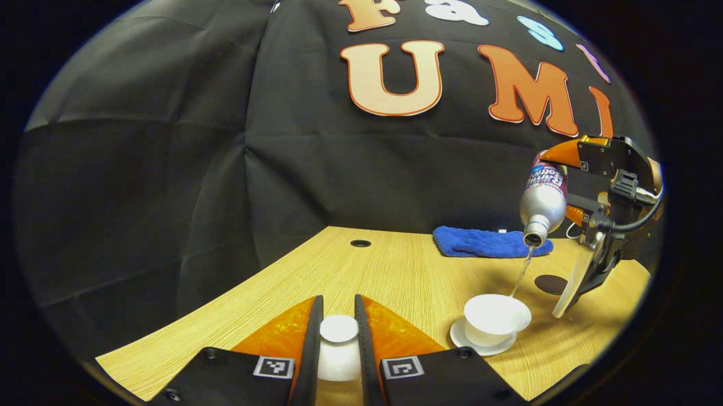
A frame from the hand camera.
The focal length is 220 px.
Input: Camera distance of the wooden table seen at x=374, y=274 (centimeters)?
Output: 40.6 centimeters.
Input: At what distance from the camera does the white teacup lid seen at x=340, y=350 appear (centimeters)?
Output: 8.3 centimeters.
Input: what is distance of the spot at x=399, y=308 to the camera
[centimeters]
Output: 28.7 centimeters.
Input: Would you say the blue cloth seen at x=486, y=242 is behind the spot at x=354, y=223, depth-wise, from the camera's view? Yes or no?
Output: No.
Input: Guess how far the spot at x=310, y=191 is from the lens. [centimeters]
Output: 67.5 centimeters.
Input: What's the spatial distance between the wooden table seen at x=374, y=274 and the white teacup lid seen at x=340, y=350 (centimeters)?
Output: 33.4 centimeters.
